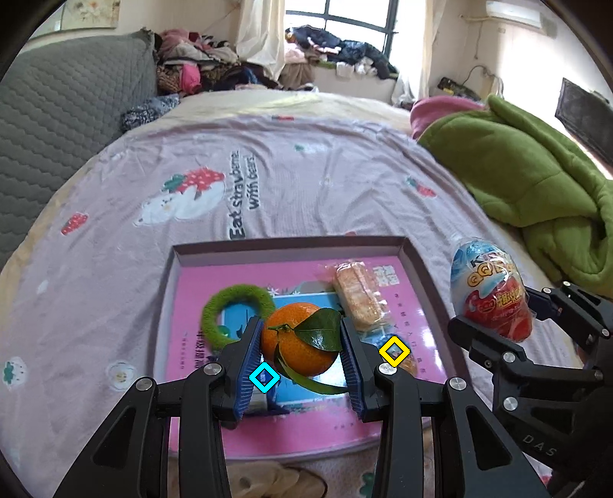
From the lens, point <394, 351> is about 17.5 centimetres away.
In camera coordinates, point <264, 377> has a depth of 17.5 centimetres.
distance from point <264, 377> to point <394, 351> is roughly 10.8 centimetres
